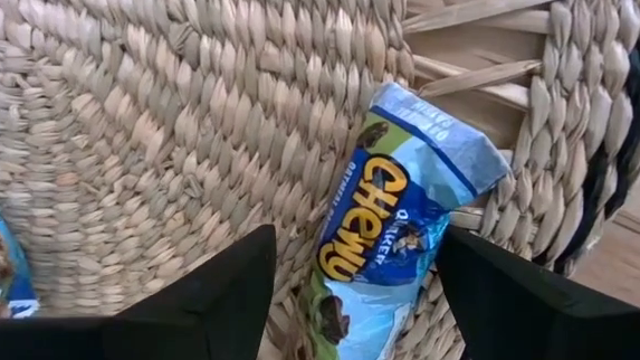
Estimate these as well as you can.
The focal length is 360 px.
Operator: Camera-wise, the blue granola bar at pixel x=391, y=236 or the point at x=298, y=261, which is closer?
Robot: The blue granola bar at pixel x=391, y=236
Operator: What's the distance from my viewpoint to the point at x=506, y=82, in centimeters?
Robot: 8.9 centimeters
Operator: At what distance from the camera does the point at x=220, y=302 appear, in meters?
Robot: 0.063 meters
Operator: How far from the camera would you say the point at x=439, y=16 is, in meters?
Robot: 0.088 meters
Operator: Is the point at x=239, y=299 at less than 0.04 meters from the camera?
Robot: Nope
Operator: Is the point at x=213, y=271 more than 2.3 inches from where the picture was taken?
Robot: Yep
